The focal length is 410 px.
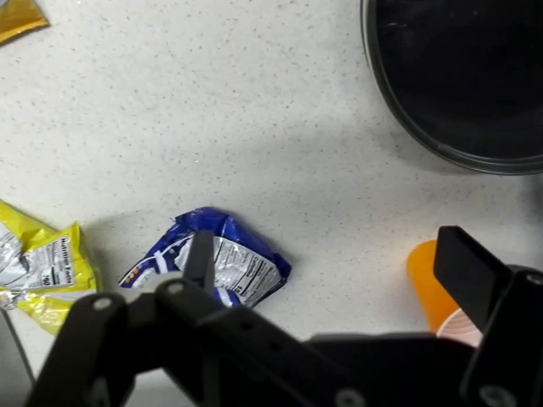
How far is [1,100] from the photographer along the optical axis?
1.183 ft

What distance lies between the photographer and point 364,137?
0.40 metres

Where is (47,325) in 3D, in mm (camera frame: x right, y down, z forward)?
(-221, 120, 397)

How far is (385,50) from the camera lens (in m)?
0.36

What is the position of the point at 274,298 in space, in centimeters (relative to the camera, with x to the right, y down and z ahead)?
(0.3, 10.8, 47.5)

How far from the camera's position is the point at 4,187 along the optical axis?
39.6cm

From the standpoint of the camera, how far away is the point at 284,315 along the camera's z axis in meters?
0.49

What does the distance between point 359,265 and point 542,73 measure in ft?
0.82

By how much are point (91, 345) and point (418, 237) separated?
41.5 cm

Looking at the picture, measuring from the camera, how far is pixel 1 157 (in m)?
0.38

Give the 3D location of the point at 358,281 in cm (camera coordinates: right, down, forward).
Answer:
(9.8, 8.8, 47.3)

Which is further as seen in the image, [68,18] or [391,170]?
[391,170]

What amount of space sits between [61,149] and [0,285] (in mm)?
140

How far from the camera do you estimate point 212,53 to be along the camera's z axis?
35.7 centimetres

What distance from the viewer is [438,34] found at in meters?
0.36

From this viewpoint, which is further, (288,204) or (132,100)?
(288,204)

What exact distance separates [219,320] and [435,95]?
13.83 inches

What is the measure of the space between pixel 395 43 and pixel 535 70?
131mm

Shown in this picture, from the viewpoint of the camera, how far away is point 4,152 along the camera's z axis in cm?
38.1

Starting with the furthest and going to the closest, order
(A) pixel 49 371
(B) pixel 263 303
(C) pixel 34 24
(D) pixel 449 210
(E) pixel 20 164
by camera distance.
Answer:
(B) pixel 263 303
(D) pixel 449 210
(E) pixel 20 164
(C) pixel 34 24
(A) pixel 49 371

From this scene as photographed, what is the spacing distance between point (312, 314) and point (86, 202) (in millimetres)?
280

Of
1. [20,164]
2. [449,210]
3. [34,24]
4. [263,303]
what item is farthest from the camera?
[263,303]

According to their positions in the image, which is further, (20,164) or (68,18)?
(20,164)
